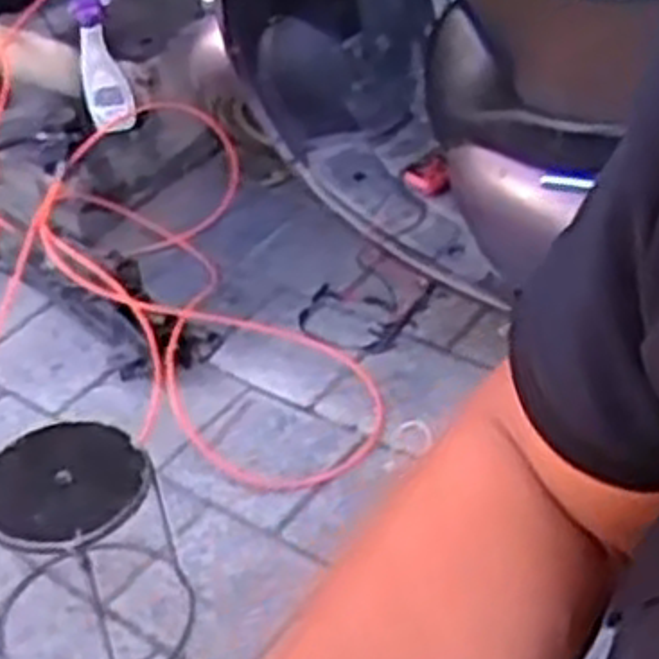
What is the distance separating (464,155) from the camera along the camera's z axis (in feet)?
5.791

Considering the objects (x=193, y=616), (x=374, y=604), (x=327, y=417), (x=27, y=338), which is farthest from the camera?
(x=27, y=338)

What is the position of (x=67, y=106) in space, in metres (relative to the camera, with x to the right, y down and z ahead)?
(-0.543, -0.461, 2.571)

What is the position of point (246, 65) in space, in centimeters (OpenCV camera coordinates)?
(-14.3, -45.8, 216.4)

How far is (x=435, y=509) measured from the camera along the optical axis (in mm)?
449

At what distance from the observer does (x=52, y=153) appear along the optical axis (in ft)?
8.079

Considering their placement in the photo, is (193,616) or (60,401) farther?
(60,401)

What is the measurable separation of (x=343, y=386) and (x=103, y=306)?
441mm

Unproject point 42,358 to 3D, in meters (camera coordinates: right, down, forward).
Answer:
(-0.525, 0.053, 2.293)

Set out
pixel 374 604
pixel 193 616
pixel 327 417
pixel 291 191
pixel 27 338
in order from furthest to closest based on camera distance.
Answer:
pixel 291 191
pixel 27 338
pixel 327 417
pixel 193 616
pixel 374 604

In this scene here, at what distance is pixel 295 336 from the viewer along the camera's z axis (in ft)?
7.402

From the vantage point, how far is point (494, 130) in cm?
161.1

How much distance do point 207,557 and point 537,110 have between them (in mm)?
850

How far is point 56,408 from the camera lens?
2.245 metres

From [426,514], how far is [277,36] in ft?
6.017

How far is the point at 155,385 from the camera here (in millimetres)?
2168

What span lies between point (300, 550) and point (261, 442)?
235mm

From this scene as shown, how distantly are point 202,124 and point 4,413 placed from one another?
82.4 centimetres

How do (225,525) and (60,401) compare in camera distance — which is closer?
(225,525)

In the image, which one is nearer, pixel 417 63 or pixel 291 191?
pixel 417 63

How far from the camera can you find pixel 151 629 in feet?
6.005

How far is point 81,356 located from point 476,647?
192.8 cm

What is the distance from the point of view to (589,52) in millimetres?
1485
